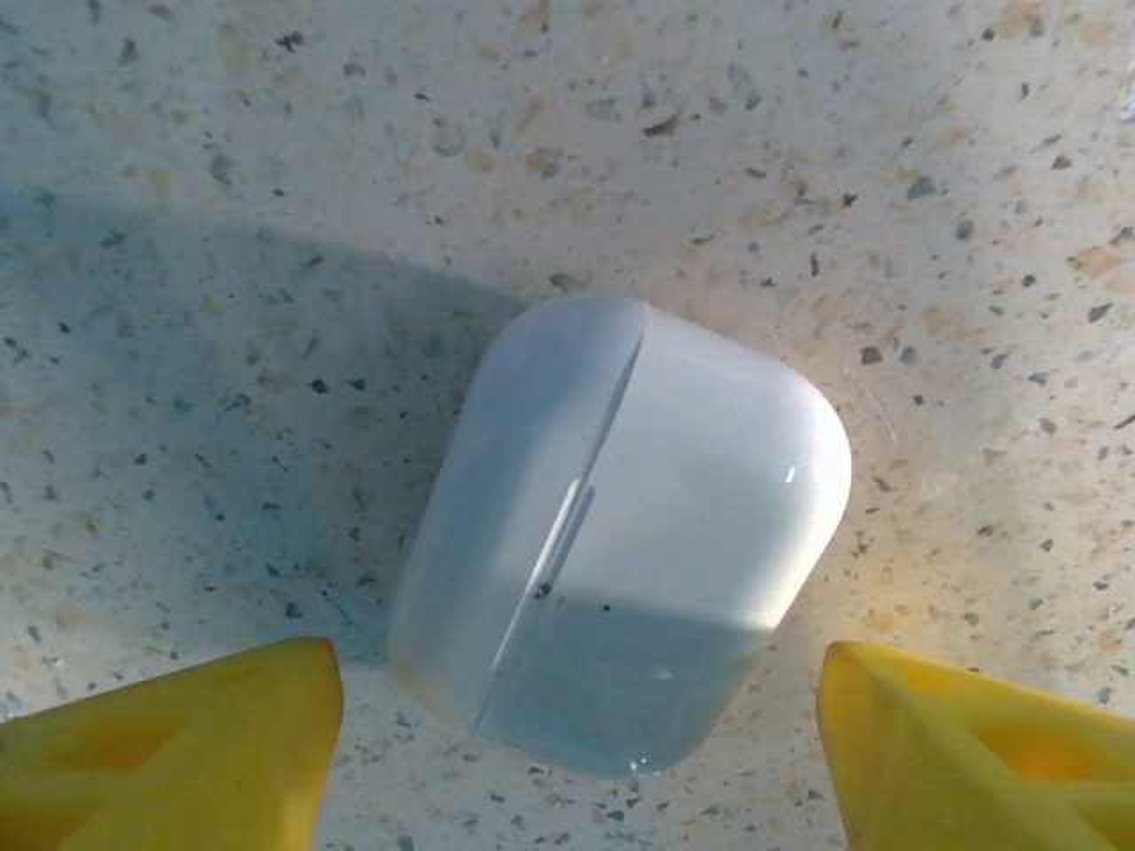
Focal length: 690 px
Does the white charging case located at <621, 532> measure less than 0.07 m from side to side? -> Yes.
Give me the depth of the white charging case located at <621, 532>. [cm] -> 7
